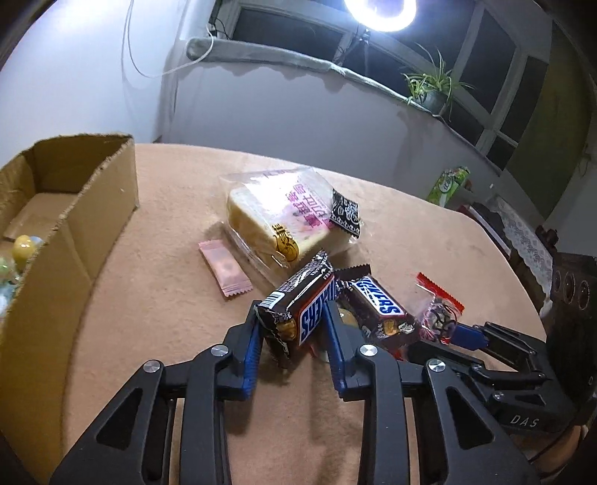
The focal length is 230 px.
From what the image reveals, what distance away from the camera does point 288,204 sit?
16.6 cm

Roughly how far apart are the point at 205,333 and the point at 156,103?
2.196ft

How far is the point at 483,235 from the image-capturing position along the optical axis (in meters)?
0.40

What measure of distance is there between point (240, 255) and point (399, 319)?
12.1cm

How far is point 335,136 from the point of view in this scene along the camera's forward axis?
69.1 centimetres

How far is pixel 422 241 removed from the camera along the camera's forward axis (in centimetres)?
28.0

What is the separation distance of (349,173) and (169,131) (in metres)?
0.65

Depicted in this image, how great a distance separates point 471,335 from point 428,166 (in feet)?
2.97

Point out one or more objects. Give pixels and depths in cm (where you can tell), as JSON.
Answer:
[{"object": "wrapped bread slice", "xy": [276, 220], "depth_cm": 15.0}, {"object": "black sachet", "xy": [345, 218], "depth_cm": 18.1}, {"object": "tan tablecloth", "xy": [168, 317], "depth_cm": 11.8}, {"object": "open cardboard box", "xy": [93, 209]}, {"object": "pink sachet", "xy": [226, 274], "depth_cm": 15.0}]

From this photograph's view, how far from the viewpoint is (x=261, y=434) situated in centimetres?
8.8

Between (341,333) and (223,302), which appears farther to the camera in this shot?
(223,302)

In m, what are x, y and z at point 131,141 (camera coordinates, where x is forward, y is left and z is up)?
(0.129, 0.124, 0.082)

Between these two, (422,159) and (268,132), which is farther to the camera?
(422,159)

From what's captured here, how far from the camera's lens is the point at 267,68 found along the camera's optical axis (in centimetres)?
51.0

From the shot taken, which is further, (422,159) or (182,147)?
(422,159)

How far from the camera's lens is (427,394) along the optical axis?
5.6cm

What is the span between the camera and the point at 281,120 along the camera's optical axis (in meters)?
0.63

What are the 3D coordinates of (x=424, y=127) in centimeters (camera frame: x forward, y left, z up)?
(68.0, -49.8, 46.3)
